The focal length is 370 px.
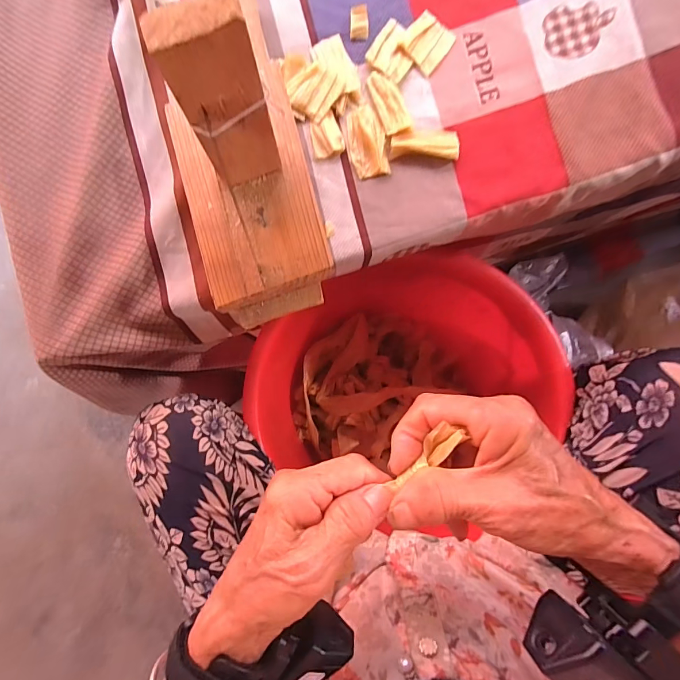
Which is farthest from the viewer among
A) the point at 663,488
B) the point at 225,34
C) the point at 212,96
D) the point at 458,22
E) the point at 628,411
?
the point at 458,22

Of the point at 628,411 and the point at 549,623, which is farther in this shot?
the point at 628,411

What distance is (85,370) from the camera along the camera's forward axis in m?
0.315

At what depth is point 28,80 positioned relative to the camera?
1.015 ft

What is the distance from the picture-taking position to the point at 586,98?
315 mm

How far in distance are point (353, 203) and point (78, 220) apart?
0.218 meters

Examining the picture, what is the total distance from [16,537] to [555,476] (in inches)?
35.65

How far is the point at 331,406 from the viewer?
0.527 meters

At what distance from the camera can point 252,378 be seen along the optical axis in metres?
0.381

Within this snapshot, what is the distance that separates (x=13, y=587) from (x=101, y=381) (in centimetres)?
65.3

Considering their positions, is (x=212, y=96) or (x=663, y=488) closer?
(x=212, y=96)

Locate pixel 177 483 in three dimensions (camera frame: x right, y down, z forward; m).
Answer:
(-0.132, 0.117, 0.286)

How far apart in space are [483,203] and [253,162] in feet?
0.574

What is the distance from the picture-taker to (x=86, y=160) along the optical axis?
0.977 feet

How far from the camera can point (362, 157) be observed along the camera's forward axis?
1.015 ft

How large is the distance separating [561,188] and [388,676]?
0.368 meters

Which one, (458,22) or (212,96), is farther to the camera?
(458,22)

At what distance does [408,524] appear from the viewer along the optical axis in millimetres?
181

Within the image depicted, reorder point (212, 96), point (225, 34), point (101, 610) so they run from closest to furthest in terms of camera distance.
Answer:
point (225, 34)
point (212, 96)
point (101, 610)

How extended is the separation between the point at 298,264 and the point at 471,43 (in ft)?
0.753

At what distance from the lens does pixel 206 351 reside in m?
0.441

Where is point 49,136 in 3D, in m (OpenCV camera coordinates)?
(-0.242, -0.168, 0.307)

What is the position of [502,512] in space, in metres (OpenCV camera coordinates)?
(0.071, 0.077, 0.167)
